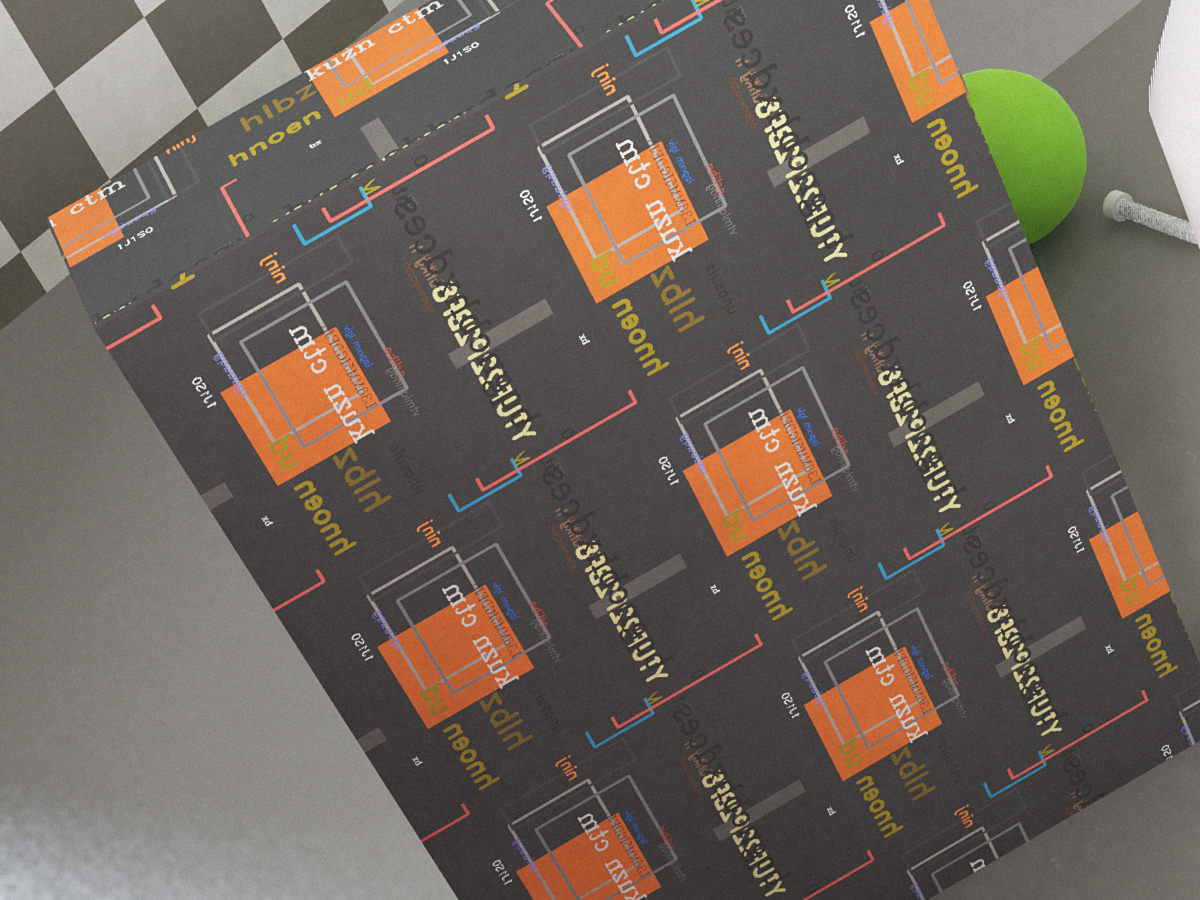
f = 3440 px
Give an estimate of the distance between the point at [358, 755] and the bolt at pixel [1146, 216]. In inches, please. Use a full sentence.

The point at [358, 755] and the bolt at pixel [1146, 216] sit about 11.8 inches from each other.

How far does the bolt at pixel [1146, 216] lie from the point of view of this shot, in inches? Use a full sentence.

Measured from the camera, the bolt at pixel [1146, 216] is 42.8 inches away.

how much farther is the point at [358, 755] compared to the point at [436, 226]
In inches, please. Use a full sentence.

Along the optical axis, the point at [358, 755] is offset behind the point at [436, 226] by 11.7 inches.

